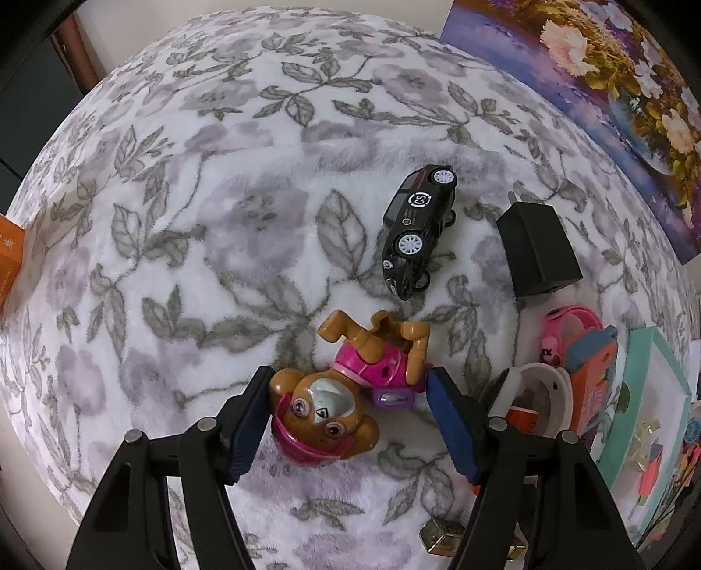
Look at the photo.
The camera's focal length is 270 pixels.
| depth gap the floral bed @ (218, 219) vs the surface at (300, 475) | 0.9 inches. |
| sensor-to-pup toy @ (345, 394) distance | 3.8 inches. |
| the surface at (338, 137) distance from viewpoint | 6.0 inches. |
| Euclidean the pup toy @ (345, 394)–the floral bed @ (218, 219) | 4.5 inches. |
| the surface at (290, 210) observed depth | 5.4 inches. |
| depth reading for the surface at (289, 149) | 5.5 inches. |
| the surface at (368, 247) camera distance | 5.4 inches. |
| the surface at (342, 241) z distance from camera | 5.4 inches. |
